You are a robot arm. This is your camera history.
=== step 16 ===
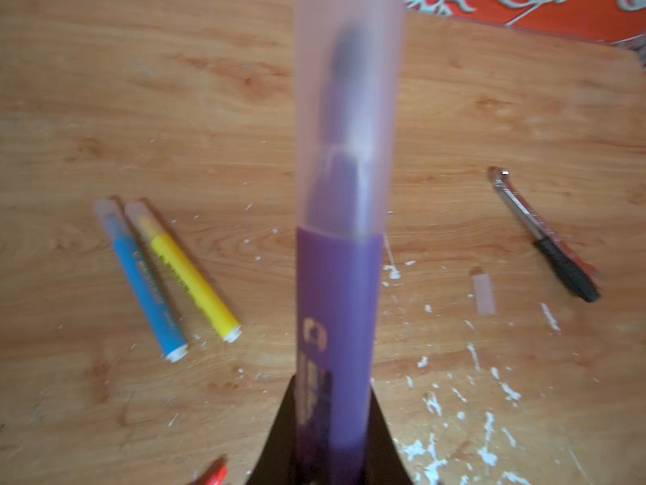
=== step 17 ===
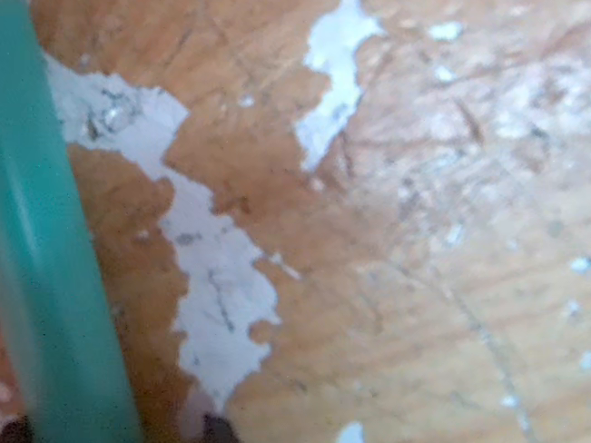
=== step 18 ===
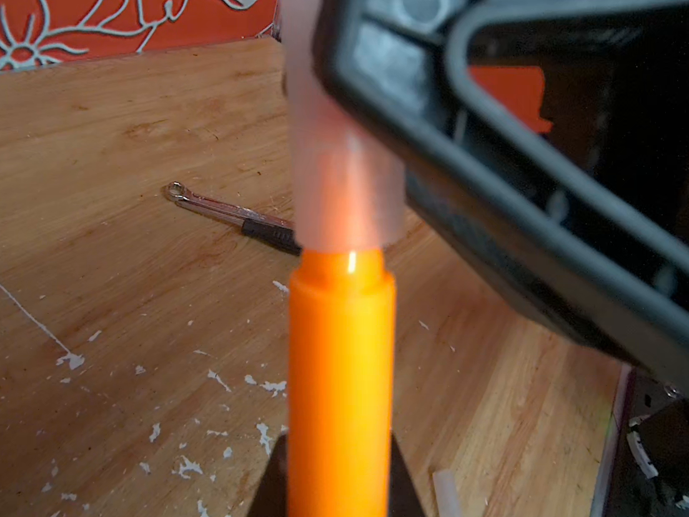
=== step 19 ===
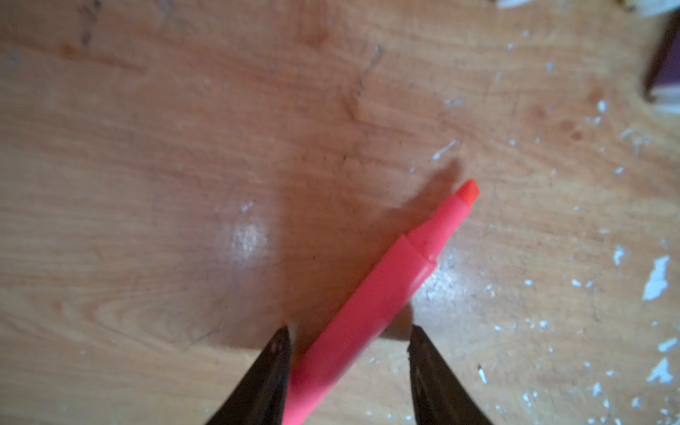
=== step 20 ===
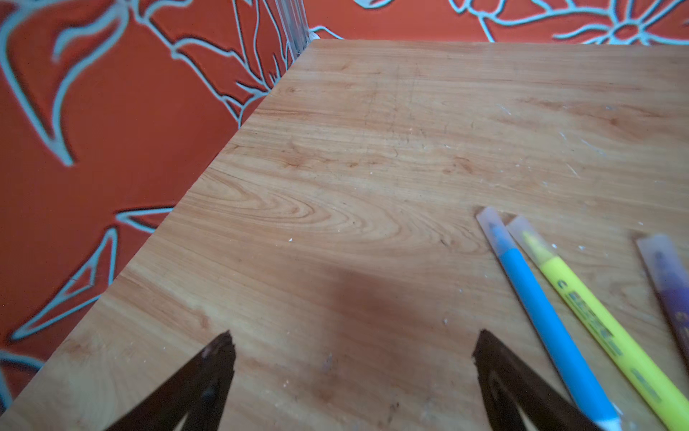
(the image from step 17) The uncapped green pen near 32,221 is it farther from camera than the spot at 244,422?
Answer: No.
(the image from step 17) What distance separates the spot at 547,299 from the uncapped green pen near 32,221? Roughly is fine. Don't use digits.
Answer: Seven centimetres.
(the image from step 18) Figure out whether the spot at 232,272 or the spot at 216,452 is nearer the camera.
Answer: The spot at 216,452.
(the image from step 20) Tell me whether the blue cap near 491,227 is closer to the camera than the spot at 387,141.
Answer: Yes.
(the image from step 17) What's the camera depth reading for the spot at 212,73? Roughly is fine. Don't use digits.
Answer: Eight centimetres.
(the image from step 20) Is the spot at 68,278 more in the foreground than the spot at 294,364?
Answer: No.
